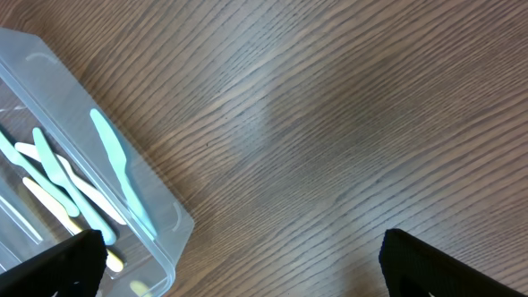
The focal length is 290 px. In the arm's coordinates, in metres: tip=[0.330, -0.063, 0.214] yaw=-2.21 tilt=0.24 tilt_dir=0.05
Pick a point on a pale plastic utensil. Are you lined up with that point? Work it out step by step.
Pale plastic utensil: at (25, 148)
Where the gripper would land: (273, 118)
Gap right in the image ≈ -0.312 m
Gap up in the image ≈ -0.050 m
Image right, in the arm's axes = (cos(yaw), sin(yaw)) = (cos(-2.21), sin(-2.21)) = (-0.597, -0.803)
Image up, in the arm's axes = (-sin(yaw), cos(yaw)) = (0.803, -0.597)
Move = gap right * image right + gap up * image up = -0.312 * (-0.597, -0.803) + (-0.050) * (0.803, -0.597) = (0.146, 0.280) m
Target = tip + move = (0.330, -0.063) + (0.146, 0.280) = (0.476, 0.217) m
Length of the move = sqrt(0.146^2 + 0.280^2) = 0.316 m
Lined up (within 0.02 m)? 0.316 >= 0.02, so no
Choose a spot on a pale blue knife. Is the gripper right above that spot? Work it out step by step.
Pale blue knife: at (114, 153)
Where the gripper would land: (273, 118)
Gap right in the image ≈ -0.182 m
Gap up in the image ≈ -0.045 m
Image right, in the arm's axes = (cos(yaw), sin(yaw)) = (cos(-2.21), sin(-2.21)) = (-0.597, -0.803)
Image up, in the arm's axes = (-sin(yaw), cos(yaw)) = (0.803, -0.597)
Move = gap right * image right + gap up * image up = -0.182 * (-0.597, -0.803) + (-0.045) * (0.803, -0.597) = (0.073, 0.173) m
Target = tip + move = (0.330, -0.063) + (0.073, 0.173) = (0.403, 0.110) m
Length of the move = sqrt(0.073^2 + 0.173^2) = 0.188 m
Lined up (within 0.02 m)? 0.188 >= 0.02, so no
